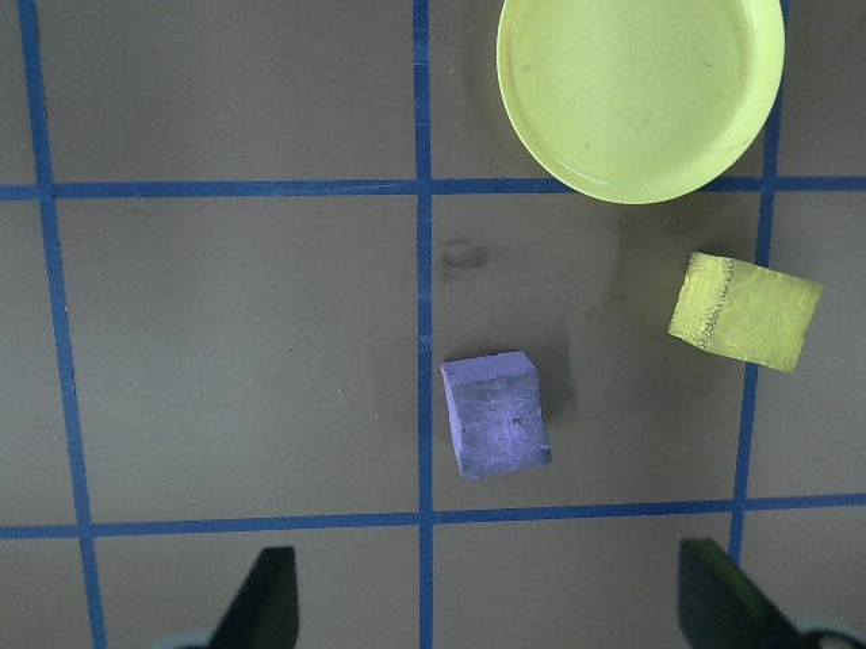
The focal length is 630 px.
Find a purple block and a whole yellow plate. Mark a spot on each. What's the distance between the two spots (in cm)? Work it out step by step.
Purple block: pixel (494, 414), depth ≈ 38.4 cm
Whole yellow plate: pixel (640, 91), depth ≈ 40.7 cm
Difference in the image plane ≈ 22.9 cm
Depth difference = 40.7 − 38.4 = 2.3 cm
Distance = √(difference in the image plane² + depth difference²) = √(22.9² + 2.3²) = 23.0 cm
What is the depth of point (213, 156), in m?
0.40
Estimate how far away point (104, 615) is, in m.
0.46
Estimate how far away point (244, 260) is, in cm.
41.4
